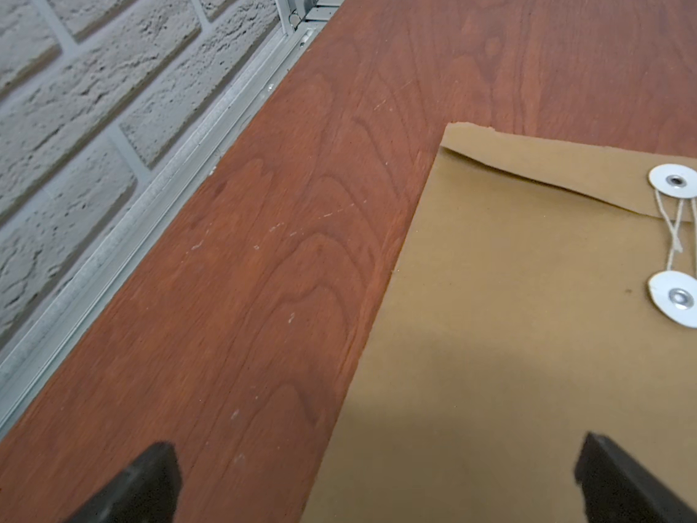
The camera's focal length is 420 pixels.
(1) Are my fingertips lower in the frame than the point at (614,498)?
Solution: No.
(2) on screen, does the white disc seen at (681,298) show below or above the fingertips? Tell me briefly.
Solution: The white disc seen at (681,298) appears above the fingertips in the image.
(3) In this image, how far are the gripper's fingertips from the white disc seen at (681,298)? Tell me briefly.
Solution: Around 5.7in to the white disc seen at (681,298).
